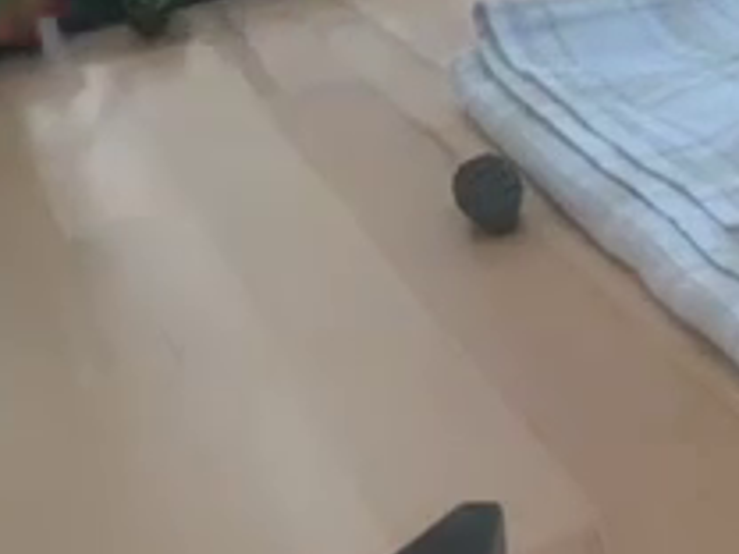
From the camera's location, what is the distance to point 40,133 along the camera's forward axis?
0.55 metres

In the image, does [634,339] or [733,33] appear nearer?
[634,339]

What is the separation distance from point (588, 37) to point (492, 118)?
0.06 m

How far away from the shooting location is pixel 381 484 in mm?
295

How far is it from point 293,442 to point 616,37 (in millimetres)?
243

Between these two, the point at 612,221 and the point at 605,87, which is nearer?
the point at 612,221

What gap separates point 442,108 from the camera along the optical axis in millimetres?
503

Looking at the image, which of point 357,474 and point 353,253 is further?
point 353,253

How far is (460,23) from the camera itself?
595 mm

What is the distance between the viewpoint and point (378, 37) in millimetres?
597

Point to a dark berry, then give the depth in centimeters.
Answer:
(484, 189), 39.4 centimeters

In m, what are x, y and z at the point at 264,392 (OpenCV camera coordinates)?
(-0.029, 0.034, 0.343)

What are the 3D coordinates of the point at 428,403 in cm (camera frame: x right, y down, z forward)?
(1.7, 3.5, 32.2)

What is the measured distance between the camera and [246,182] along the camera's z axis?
1.547 feet

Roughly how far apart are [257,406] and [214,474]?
0.03m

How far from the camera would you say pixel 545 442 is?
0.30 metres

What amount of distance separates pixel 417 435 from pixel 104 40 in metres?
0.41

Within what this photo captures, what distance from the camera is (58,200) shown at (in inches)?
19.25
